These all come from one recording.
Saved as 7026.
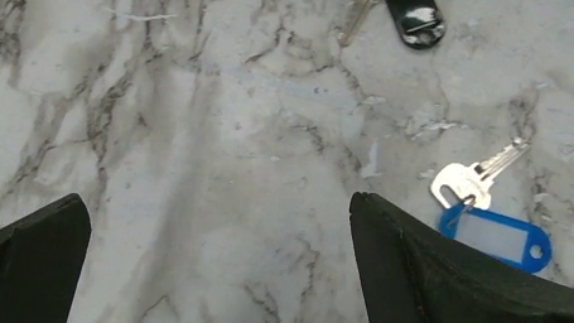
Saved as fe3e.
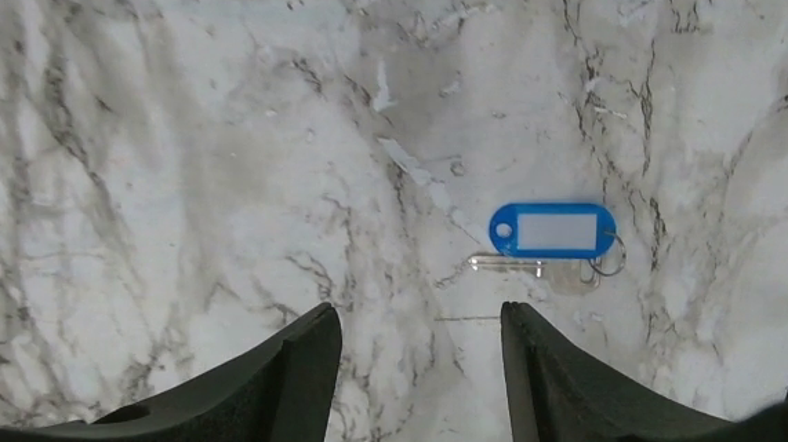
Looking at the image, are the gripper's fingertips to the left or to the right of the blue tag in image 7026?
left
